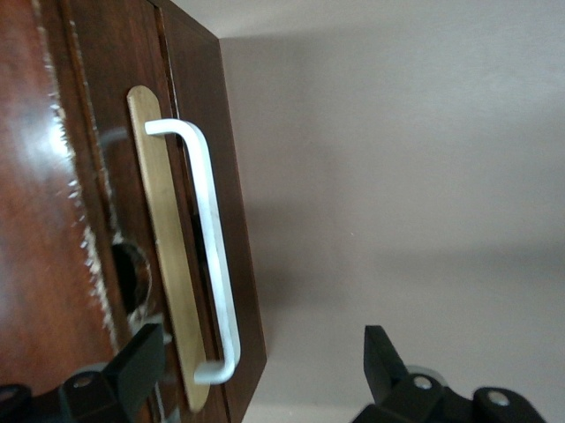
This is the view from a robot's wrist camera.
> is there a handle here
Yes.
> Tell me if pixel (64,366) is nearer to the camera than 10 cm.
No.
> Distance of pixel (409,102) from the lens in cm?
30.8
